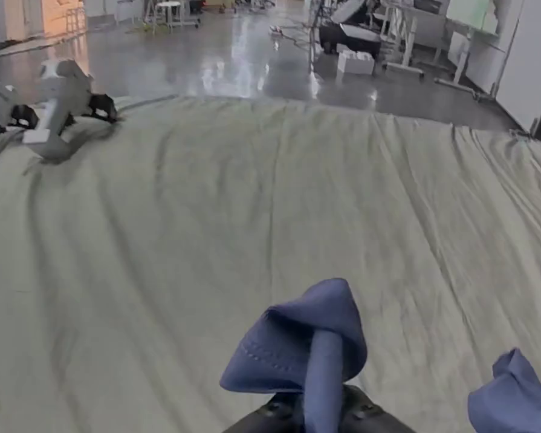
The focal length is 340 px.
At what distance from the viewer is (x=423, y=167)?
613 millimetres

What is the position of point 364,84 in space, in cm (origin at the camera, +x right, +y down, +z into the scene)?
(80.4, -119.1, 285.8)

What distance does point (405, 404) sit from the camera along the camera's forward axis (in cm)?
25.9

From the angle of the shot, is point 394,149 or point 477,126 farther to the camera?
point 477,126

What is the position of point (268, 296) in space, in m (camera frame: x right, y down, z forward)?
(-0.003, 0.084, 0.356)

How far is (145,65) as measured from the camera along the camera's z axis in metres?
3.301

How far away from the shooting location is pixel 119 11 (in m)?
5.254

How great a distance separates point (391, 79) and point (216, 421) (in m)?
3.492

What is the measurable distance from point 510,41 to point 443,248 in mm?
3429

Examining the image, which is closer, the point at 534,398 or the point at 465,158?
the point at 534,398

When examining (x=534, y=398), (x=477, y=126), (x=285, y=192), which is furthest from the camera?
(x=477, y=126)

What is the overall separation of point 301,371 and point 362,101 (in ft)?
8.747

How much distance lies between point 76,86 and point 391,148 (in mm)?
657

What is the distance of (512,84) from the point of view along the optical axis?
2.521 metres

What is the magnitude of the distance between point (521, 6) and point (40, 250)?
3819 mm

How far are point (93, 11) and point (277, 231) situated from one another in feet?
23.352

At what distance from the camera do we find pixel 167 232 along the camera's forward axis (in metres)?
0.430

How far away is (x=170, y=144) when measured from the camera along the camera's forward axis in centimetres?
62.3

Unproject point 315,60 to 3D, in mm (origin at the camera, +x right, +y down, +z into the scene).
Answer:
(439, -1700, 3470)

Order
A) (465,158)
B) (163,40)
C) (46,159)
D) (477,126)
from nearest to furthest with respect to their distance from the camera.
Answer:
(46,159) < (465,158) < (477,126) < (163,40)

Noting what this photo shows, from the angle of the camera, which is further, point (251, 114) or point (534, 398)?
point (251, 114)

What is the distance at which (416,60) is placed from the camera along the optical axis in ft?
12.910

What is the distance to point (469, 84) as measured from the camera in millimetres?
3341
